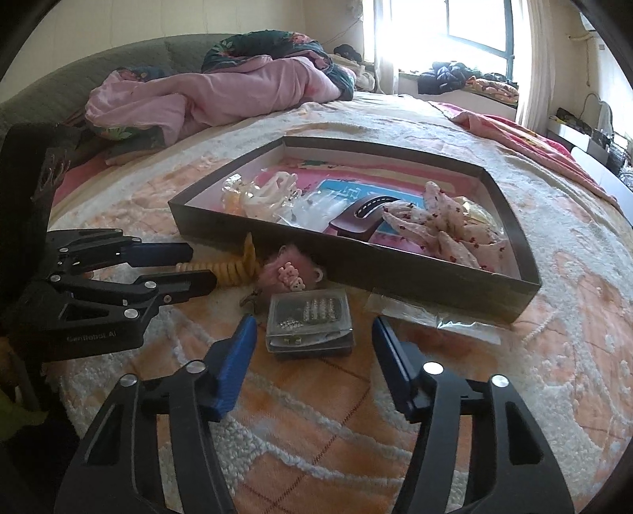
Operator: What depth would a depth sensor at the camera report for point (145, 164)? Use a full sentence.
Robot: Measured from the camera, point (145, 164) is 0.453 meters away.
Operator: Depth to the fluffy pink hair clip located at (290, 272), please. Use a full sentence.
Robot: The fluffy pink hair clip located at (290, 272) has a depth from the camera of 0.134 meters.
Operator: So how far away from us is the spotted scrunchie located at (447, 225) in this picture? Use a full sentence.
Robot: Measured from the camera, the spotted scrunchie located at (447, 225) is 0.168 meters away.
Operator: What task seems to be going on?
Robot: Sorting hair accessories into a box
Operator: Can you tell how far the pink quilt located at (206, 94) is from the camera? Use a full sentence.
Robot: The pink quilt located at (206, 94) appears at a camera distance of 0.562 meters.
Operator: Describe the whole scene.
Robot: An open, dark-rimmed box holding scrunchies and other small items sits on a bed with a patterned peach and white cover. A small clear case, a fluffy pink item and a tan coil lie in front of it, near black grippers, two of them with blue tips. Behind are a heap of pink and dark patterned bedding and a bright window with clothes piled near it.
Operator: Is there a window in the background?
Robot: Yes, there is.
